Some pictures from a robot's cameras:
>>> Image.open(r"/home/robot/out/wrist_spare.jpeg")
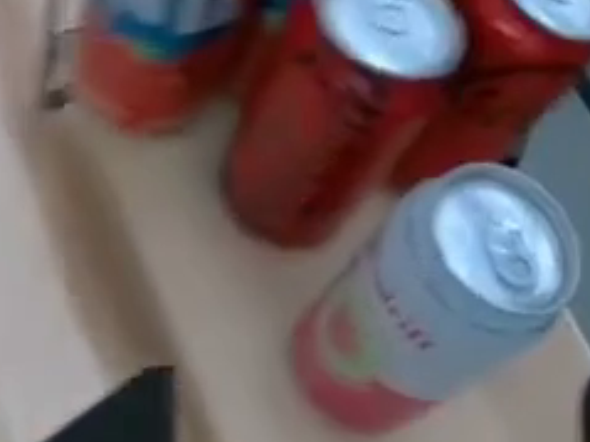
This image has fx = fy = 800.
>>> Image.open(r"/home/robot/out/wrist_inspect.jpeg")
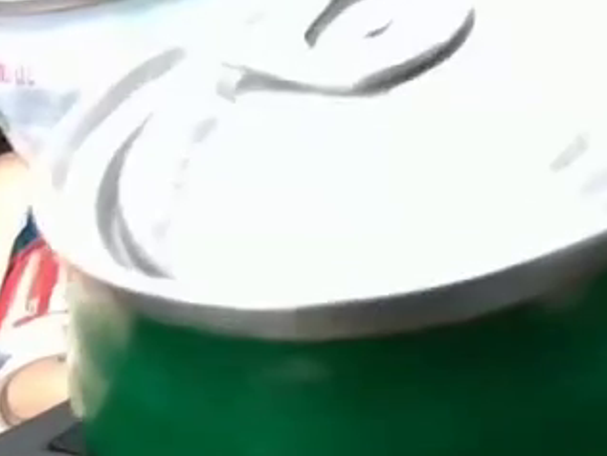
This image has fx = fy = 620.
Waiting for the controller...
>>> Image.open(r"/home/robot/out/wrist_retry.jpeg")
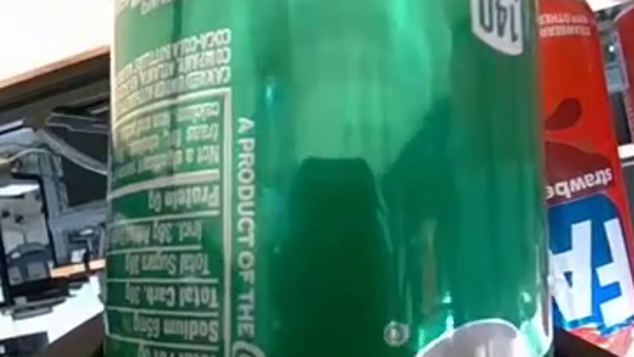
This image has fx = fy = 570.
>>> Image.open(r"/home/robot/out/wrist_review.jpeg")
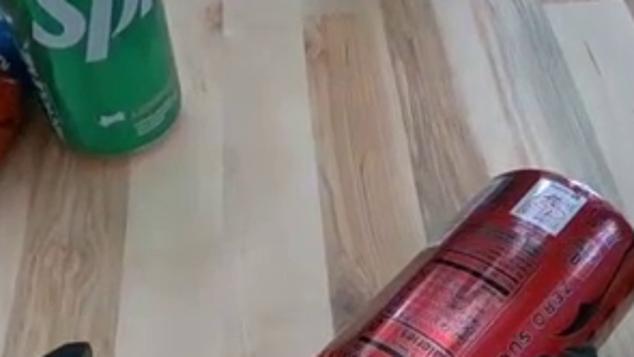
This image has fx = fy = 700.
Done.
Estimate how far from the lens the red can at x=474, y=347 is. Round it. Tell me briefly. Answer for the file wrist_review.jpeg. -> Estimated at 8 inches.
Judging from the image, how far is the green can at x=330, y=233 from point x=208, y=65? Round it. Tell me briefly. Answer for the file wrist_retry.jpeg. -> Straight line: 1 inch.
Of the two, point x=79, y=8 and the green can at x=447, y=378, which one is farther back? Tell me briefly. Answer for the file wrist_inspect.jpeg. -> point x=79, y=8
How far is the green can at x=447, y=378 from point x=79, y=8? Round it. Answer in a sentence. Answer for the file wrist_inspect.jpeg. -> My estimate is 4 inches.
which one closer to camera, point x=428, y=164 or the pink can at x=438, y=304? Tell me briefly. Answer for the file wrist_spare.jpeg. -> The pink can at x=438, y=304, it seems.
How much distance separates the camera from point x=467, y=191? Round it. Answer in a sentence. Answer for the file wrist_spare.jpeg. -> It's about 10 inches away.
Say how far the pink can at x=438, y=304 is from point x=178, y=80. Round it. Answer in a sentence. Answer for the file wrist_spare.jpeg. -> My estimate is 6 inches.
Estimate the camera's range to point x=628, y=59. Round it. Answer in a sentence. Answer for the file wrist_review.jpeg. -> I'd estimate 15 inches.
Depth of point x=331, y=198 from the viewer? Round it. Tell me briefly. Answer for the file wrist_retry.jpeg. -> 3 inches or so.
